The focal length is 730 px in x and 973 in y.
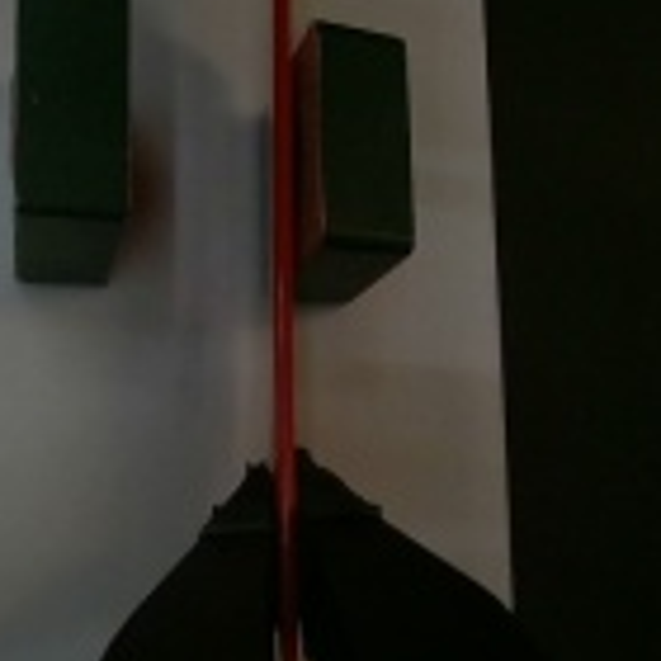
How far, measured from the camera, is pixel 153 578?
0.15 meters

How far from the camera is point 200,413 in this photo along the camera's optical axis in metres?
0.16

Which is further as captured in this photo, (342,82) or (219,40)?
(219,40)

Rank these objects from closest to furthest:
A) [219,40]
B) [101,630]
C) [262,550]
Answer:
[262,550] → [101,630] → [219,40]

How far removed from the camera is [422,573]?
9.7 cm

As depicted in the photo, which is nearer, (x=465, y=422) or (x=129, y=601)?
(x=129, y=601)

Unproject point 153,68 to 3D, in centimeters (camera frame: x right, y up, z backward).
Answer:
(-4.0, 4.4, -16.5)

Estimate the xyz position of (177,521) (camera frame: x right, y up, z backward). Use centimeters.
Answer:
(-3.3, -3.1, -15.2)

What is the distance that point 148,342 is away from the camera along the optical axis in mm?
155

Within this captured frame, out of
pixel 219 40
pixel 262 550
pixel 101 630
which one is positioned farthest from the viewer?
pixel 219 40

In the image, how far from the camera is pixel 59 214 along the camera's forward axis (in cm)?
11.6

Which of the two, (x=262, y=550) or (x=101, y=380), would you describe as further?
(x=101, y=380)

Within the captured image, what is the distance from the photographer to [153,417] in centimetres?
15.4

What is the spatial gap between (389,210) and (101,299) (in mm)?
62

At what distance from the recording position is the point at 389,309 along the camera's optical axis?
0.582ft

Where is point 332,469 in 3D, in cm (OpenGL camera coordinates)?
(0.0, -2.4, -16.7)

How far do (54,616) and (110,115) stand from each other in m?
0.08

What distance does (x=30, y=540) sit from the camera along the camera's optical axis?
0.14 meters

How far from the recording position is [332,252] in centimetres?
14.2

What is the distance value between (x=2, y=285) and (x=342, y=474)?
0.08 m

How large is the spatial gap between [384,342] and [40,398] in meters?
0.08

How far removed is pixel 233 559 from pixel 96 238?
0.168ft

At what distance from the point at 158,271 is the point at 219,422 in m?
0.03
